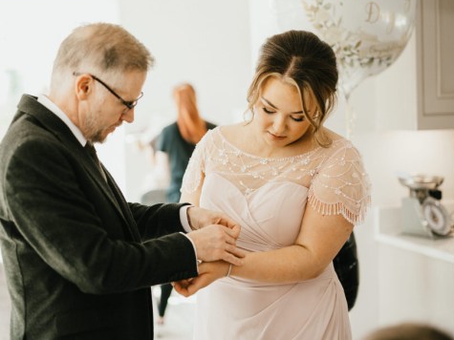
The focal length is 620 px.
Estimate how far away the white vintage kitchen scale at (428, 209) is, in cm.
299.4
